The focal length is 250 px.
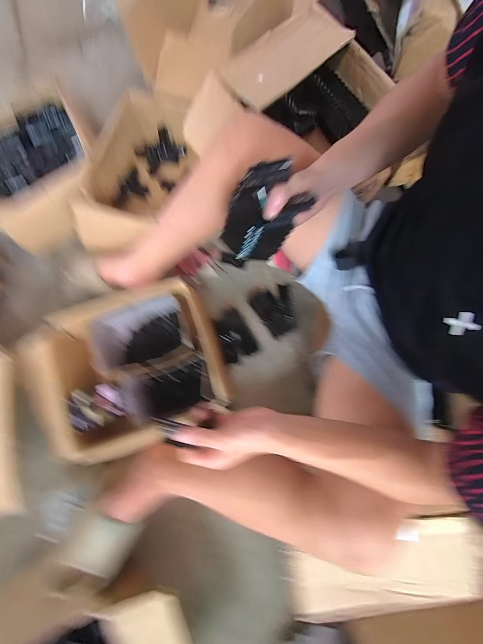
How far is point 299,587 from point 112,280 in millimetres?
724

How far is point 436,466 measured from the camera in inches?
12.50

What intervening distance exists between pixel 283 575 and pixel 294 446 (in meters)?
0.339

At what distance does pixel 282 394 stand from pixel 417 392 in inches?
11.01

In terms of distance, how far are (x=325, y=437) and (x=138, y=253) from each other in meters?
0.526

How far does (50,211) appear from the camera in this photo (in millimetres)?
683

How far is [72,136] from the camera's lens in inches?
29.21

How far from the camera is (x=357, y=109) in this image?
58.4cm

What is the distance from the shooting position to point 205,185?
0.496 meters

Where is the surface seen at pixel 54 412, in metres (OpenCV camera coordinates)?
(-0.398, 0.193, 0.537)

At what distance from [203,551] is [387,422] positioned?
0.509m

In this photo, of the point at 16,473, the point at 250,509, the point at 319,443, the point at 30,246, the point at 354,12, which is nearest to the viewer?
the point at 319,443

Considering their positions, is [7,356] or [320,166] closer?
[320,166]

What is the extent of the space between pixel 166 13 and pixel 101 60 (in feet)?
1.218

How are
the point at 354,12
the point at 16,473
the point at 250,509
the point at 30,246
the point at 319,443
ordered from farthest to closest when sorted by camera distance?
the point at 354,12, the point at 30,246, the point at 16,473, the point at 250,509, the point at 319,443

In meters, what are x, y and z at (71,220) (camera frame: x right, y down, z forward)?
(-0.484, -0.290, 0.721)

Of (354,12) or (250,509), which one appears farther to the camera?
(354,12)

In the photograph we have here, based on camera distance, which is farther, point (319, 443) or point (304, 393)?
point (304, 393)

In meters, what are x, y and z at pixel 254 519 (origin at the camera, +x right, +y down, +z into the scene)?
(0.021, 0.326, 0.417)

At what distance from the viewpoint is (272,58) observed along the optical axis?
1.731 ft

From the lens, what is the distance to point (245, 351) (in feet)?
2.147

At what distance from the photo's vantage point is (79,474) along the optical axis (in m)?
0.551

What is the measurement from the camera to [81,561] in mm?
453
